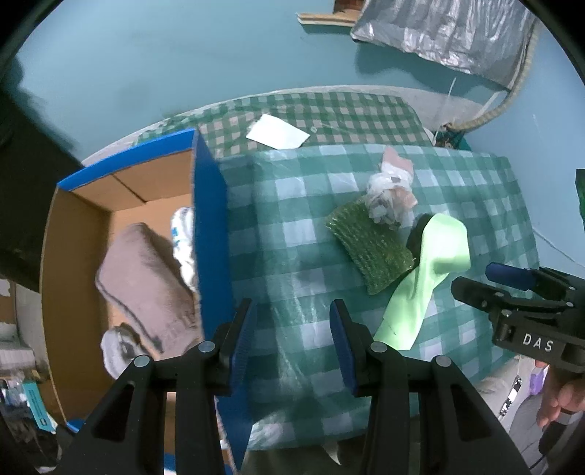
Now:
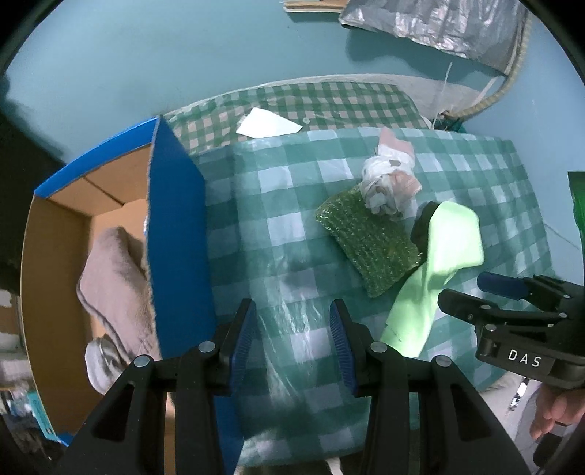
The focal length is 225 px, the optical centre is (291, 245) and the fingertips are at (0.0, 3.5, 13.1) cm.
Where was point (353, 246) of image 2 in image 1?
[357, 250]
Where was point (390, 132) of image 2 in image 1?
[393, 150]
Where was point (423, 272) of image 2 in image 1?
[416, 274]
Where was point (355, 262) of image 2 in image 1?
[359, 263]
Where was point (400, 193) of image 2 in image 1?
[398, 205]
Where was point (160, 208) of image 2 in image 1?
[201, 210]
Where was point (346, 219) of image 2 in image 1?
[351, 227]
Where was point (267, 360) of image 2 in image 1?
[278, 346]
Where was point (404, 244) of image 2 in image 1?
[400, 250]
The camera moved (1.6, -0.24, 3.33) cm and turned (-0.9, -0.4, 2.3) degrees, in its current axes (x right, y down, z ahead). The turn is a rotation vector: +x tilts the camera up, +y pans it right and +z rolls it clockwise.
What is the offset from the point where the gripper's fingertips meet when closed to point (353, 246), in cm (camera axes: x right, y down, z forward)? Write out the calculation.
In image 1: (357, 250)
Lens distortion: small
Without the rotation = (357, 250) rotated by (0.9, 0.4, -2.3) degrees = (359, 244)
Disparity in x = 359 - 353 = 6 px, too small to triangulate
Estimated depth ≈ 20.9 cm
Right of the camera ≈ 5.9 cm
Down from the camera ≈ 0.0 cm
From the fingertips = (right, down, depth) - fingertips = (5.9, 0.0, 20.9) - (0.0, 3.5, 13.1) = (5.9, -3.5, 7.8) cm
Between the fingers? no
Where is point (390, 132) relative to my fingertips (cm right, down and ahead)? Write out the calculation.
In image 1: (393, 150)
Lens distortion: too large to triangulate
Estimated depth ≈ 22.1 cm
Right of the camera ≈ 11.7 cm
Down from the camera ≈ -13.3 cm
From the fingertips = (right, down, depth) - fingertips = (11.7, -13.3, 22.1) - (0.0, 3.5, 13.1) = (11.7, -16.8, 9.0) cm
Between the fingers? no
